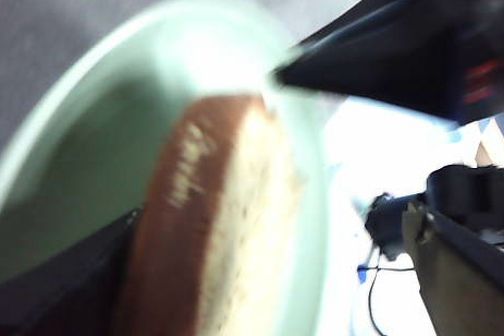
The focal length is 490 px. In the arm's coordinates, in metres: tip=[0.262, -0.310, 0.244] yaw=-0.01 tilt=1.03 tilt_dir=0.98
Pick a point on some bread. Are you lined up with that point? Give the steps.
Bread: pixel (229, 228)
Going straight down, the gripper lands at: (279, 218)
Error right in the picture: about -0.030 m
Error up in the picture: about -0.010 m
Picture right, in the arm's axes = (cos(yaw), sin(yaw)) = (cos(-0.01), sin(-0.01)) = (1.000, -0.010)
Picture up, in the arm's axes = (-sin(yaw), cos(yaw)) = (0.010, 1.000)
Move = error right * picture right + error up * picture up = -0.030 * (1.000, -0.010) + (-0.010) * (0.010, 1.000) = (-0.030, -0.010) m
Goal = tip + move = (0.262, -0.310) + (-0.030, -0.010) = (0.232, -0.320) m
Length of the move = sqrt((-0.030)^2 + (-0.010)^2) = 0.032 m
Lined up (within 0.02 m)? 0.032 >= 0.02, so no
